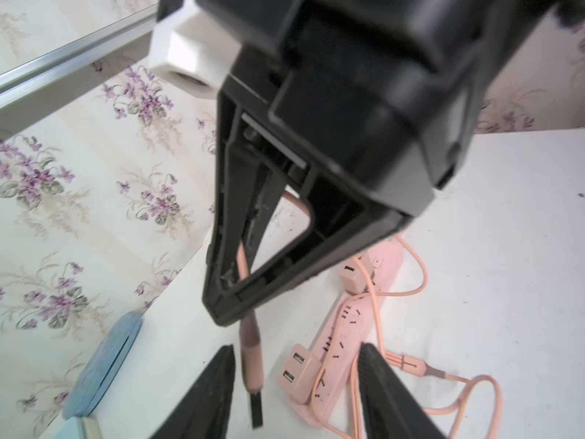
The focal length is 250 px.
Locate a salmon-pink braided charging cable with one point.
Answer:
(251, 361)

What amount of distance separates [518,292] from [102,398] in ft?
2.014

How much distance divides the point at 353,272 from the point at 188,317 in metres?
0.326

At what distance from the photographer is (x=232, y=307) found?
0.090 m

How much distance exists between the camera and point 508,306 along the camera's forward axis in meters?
0.269

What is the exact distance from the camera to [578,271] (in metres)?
0.263

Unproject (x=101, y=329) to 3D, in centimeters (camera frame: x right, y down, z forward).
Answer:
(-37.1, 20.1, 49.0)

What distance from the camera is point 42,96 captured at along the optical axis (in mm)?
403

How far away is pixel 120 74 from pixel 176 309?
1.429 feet

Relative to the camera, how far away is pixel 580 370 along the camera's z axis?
0.217 m

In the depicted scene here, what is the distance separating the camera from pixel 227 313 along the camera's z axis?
0.092 m

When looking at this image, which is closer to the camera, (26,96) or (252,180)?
(252,180)

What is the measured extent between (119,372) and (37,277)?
20.2 cm

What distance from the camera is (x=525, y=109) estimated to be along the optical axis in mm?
463

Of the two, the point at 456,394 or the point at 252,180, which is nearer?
the point at 252,180

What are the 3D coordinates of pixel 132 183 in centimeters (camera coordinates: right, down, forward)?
(-32.6, -6.9, 50.9)

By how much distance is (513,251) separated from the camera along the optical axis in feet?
0.993

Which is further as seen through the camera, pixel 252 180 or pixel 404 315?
pixel 404 315
